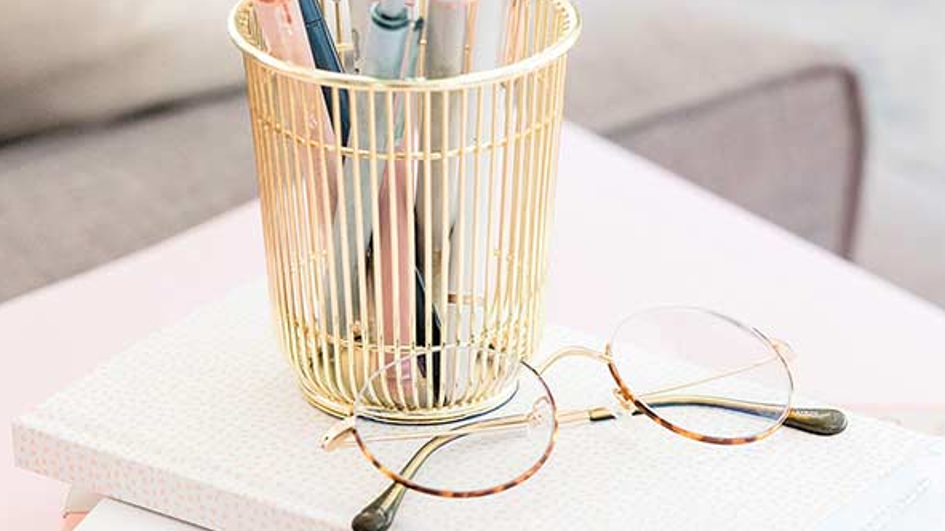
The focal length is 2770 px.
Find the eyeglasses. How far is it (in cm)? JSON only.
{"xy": [525, 411], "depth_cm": 63.1}
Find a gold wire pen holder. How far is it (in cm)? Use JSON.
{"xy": [410, 211], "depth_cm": 60.0}
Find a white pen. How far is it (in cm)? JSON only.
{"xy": [486, 122], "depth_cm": 60.1}
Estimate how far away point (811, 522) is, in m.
0.594
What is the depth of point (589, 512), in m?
0.594
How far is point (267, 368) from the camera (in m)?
0.642
